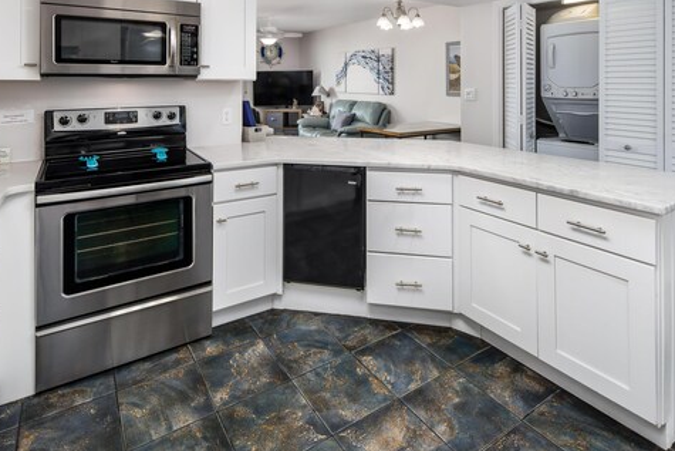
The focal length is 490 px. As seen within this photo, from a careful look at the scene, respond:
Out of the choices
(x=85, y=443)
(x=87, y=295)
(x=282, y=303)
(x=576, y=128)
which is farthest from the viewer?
(x=576, y=128)

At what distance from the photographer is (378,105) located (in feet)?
23.6

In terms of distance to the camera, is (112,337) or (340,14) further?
(340,14)

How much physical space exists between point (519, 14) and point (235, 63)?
2318mm

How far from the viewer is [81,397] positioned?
201 centimetres

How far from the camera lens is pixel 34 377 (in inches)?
78.9

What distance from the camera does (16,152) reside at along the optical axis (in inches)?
96.6

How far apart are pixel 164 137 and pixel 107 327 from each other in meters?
1.12

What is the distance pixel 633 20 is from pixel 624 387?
8.42 feet

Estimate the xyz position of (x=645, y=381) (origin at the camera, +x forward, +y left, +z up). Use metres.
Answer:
(1.74, -1.06, -0.54)

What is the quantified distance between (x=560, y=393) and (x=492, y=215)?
80 centimetres

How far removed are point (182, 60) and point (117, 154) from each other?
2.02 feet

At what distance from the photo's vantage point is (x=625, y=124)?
3.39 metres

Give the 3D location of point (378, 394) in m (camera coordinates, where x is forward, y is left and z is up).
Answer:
(2.07, -0.17, -0.71)

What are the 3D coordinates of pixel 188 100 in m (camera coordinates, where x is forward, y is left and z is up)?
(2.94, 0.92, 0.77)

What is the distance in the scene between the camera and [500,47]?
4.09 m

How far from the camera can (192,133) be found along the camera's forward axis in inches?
118

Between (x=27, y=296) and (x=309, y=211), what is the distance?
137cm

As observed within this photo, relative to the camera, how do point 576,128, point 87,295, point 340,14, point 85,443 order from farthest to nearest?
point 340,14
point 576,128
point 87,295
point 85,443

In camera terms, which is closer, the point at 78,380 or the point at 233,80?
the point at 78,380

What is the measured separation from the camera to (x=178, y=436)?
1799 mm

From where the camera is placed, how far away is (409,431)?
6.06 ft

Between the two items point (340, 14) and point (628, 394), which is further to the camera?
point (340, 14)
